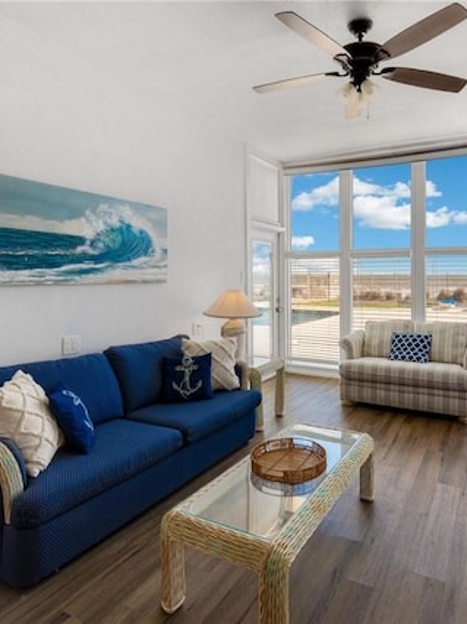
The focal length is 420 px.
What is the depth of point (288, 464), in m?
2.174
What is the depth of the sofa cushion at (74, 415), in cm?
221.9
